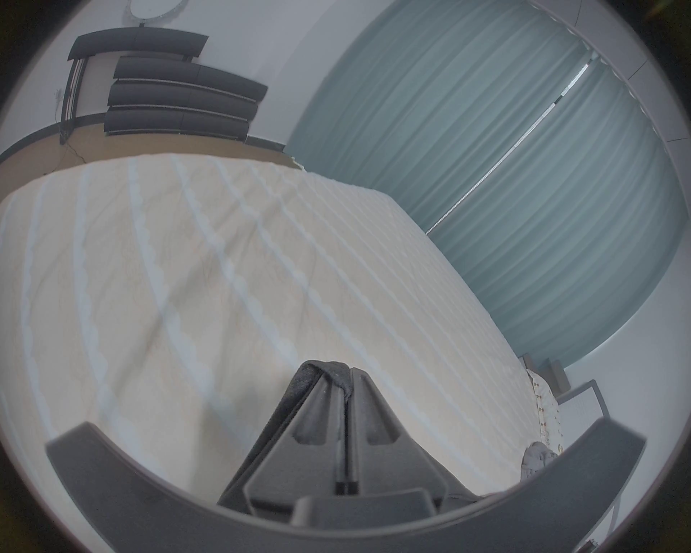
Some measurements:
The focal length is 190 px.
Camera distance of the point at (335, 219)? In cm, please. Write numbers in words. forty-one centimetres
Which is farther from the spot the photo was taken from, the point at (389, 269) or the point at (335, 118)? the point at (335, 118)
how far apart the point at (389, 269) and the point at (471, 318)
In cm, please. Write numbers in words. forty-five centimetres
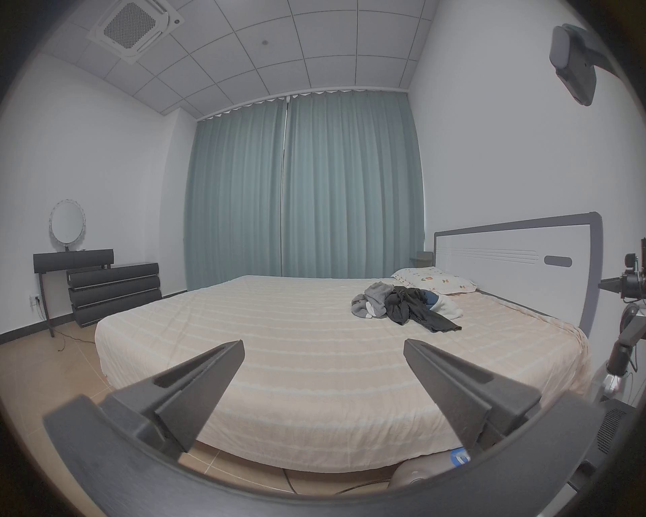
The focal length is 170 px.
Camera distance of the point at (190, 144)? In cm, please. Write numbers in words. two hundred nine centimetres
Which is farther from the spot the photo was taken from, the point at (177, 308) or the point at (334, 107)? the point at (334, 107)
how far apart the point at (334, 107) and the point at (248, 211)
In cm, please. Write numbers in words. one hundred seventy-seven centimetres
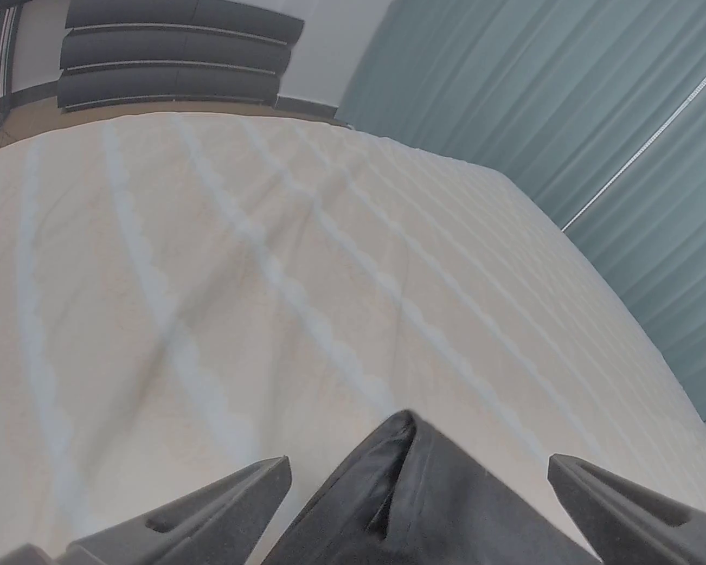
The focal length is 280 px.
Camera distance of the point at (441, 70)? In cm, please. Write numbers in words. one hundred twenty-nine centimetres
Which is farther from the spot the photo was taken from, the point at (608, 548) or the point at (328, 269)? the point at (328, 269)
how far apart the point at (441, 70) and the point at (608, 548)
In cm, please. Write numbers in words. one hundred eighty centimetres
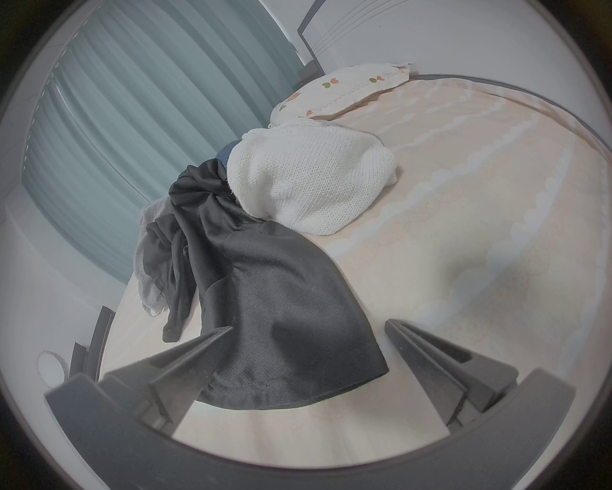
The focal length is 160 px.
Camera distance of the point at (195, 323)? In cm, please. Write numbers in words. sixteen centimetres
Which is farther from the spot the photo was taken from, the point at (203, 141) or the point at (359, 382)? the point at (203, 141)
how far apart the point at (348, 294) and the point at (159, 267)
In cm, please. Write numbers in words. thirty centimetres
